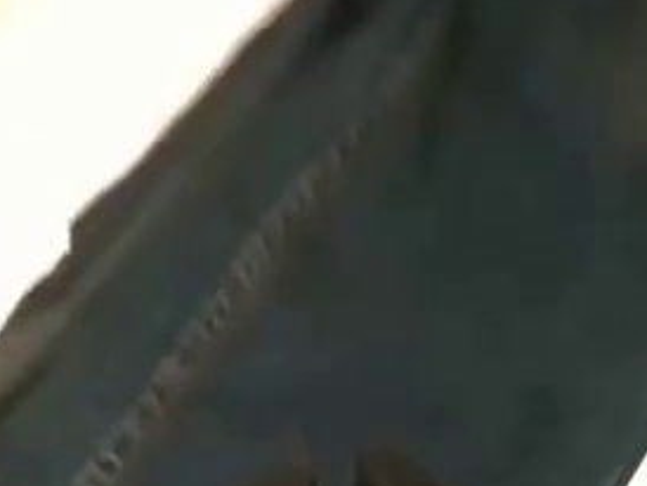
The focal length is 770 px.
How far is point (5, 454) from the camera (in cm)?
30.3
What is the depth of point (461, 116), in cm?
33.1
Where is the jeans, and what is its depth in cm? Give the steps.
Pixel: (414, 258)
Endpoints: (191, 111), (639, 461)
Size in the image = √((639 - 191)² + (461 - 111)²) = 569 px
Physical size ≈ 24.8 cm
Distance = focal length × physical size / size in the image = 770 × 24.8 / 569 = 33.6 cm
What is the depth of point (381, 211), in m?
0.33
